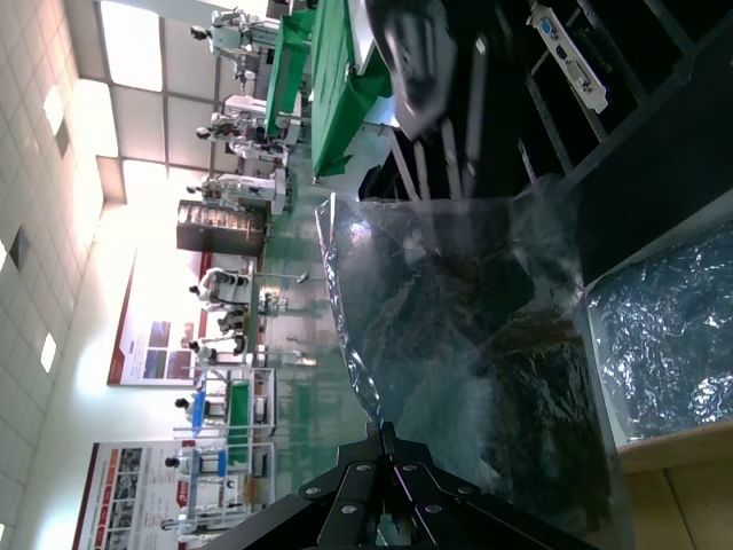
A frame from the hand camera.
Operator: What is the distance between the camera and pixel (142,127)? Give it in m.
Robot: 6.89 metres
Operator: Depth reading at pixel (104,521)? Give it in m.
Robot: 5.70 metres
Operator: distance from camera to pixel (245,457)? Give it in m.
Robot: 5.71 metres
Operator: Of pixel (87,397) and pixel (104,238), which has the smaller depth?
Robot: pixel (87,397)
Operator: Report the depth value at pixel (592,230). Give it in m.
Robot: 0.45 metres
